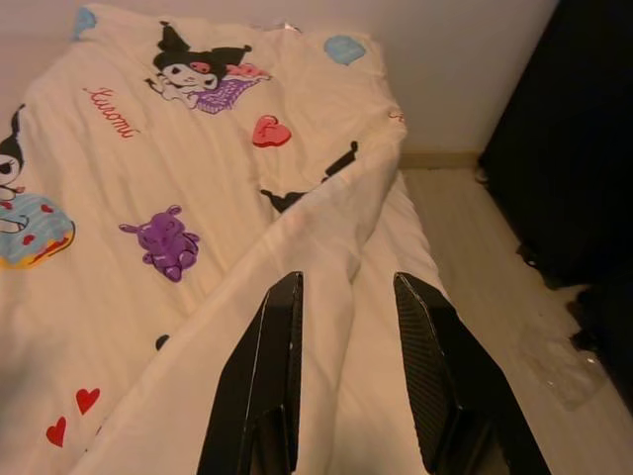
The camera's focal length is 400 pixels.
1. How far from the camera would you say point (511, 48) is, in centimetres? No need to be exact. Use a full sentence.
Along the camera's viewing axis, point (511, 48) is 100 cm out.
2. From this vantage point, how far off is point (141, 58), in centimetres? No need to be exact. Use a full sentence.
Looking through the camera, point (141, 58) is about 78 cm away.
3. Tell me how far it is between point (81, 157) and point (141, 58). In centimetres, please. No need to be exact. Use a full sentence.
The distance separating point (81, 157) and point (141, 58) is roughly 30 cm.
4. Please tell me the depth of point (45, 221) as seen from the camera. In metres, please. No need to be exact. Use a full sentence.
From the lens, point (45, 221) is about 0.50 m away.
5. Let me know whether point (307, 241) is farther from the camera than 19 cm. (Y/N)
Y.
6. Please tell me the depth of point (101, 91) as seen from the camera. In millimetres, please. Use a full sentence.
Point (101, 91) has a depth from the camera of 696 mm.
